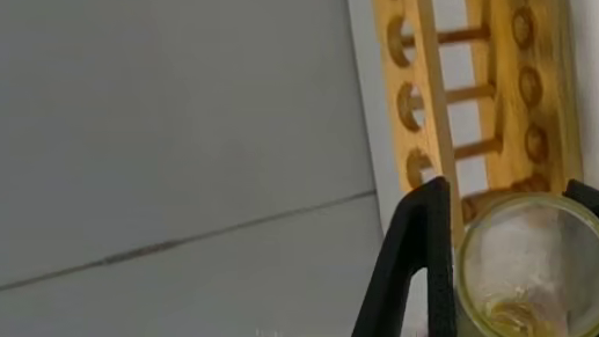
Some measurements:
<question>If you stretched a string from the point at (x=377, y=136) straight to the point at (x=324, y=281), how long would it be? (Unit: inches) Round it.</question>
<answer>It comes to 4 in.</answer>
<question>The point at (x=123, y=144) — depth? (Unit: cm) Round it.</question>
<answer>I'd estimate 49 cm.</answer>
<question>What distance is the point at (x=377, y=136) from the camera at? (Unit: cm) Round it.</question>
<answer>Around 54 cm.</answer>
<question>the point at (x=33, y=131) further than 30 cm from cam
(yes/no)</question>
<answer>yes</answer>
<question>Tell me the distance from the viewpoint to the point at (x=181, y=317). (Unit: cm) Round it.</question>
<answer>Around 51 cm.</answer>
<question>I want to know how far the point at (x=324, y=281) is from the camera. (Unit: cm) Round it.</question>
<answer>Maybe 55 cm.</answer>
